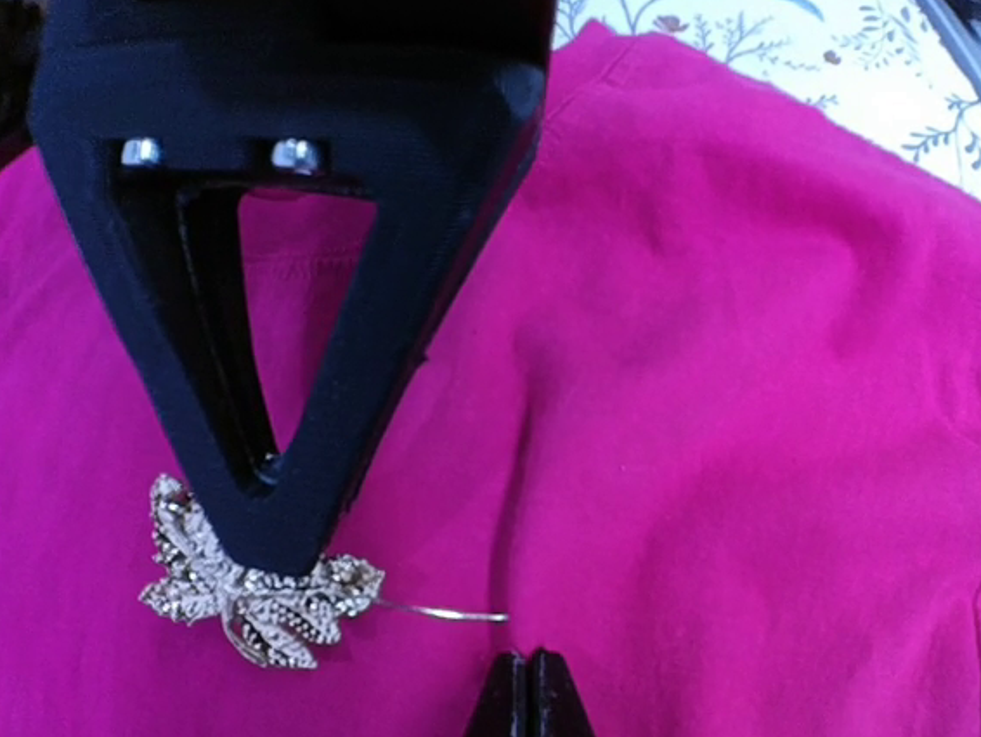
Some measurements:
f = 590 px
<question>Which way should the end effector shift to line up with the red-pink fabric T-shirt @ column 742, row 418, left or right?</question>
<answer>right</answer>
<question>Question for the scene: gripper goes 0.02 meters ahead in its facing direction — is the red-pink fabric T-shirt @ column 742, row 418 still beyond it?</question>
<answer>yes</answer>
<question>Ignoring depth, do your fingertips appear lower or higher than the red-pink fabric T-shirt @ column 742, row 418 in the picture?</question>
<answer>lower</answer>
